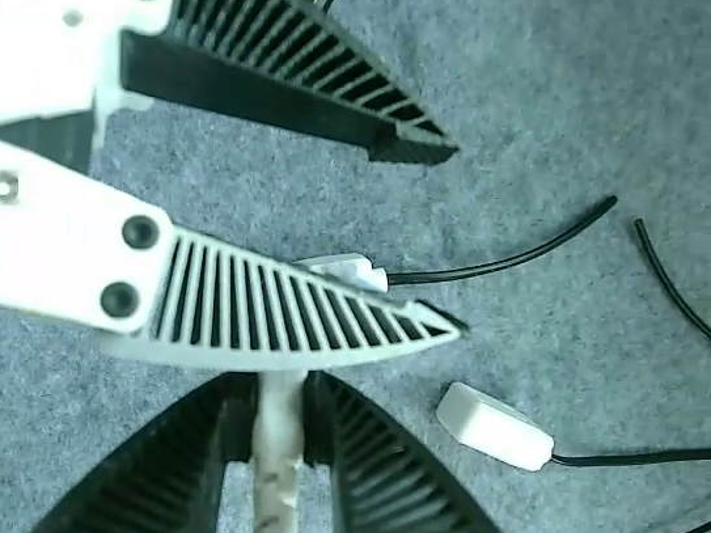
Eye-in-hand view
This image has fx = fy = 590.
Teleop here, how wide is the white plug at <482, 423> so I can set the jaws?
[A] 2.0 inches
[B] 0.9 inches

[B] 0.9 inches

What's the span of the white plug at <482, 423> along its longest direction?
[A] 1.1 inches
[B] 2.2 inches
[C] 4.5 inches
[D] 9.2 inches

[B] 2.2 inches

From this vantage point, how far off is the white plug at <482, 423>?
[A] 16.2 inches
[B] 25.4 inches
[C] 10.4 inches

[C] 10.4 inches

